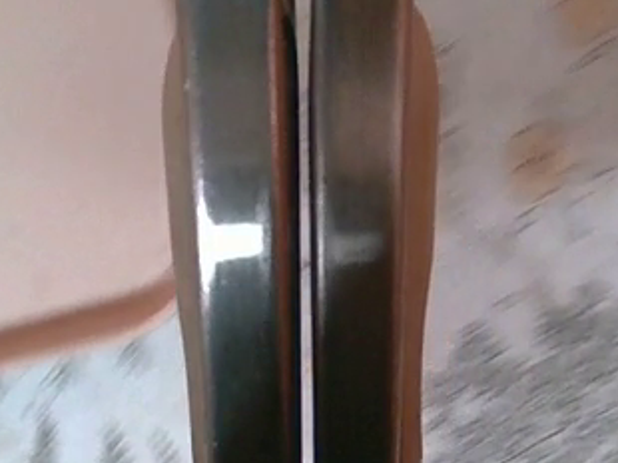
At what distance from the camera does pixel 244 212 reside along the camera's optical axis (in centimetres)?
6.7

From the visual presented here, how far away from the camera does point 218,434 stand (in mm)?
70

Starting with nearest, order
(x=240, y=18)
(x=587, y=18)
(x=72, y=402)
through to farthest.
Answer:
(x=240, y=18)
(x=587, y=18)
(x=72, y=402)

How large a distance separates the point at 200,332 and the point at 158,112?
0.393ft

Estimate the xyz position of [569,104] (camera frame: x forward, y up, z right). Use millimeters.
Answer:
(173, 28, 57)

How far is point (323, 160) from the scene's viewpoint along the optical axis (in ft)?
0.22

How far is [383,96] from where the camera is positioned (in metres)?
0.07

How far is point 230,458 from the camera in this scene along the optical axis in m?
0.07

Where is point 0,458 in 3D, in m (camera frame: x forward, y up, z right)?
(0.196, -0.059, -0.080)

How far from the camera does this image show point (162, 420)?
7.50 inches

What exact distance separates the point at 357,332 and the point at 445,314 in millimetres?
115

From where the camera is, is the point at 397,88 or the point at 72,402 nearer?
the point at 397,88

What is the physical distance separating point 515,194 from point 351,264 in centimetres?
11.7

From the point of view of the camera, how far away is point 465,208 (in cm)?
17.8

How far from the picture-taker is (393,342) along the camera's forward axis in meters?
0.07

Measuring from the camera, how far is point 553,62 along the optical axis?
0.567ft

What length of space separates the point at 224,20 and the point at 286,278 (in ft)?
0.07

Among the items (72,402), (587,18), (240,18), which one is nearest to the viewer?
(240,18)

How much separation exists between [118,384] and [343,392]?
13.3 cm

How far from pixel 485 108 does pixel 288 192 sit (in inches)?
4.62

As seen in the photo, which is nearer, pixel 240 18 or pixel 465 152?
pixel 240 18

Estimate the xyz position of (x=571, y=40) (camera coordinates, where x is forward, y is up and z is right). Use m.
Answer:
(0.172, 0.041, 0.057)

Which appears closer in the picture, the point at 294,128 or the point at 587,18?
the point at 294,128
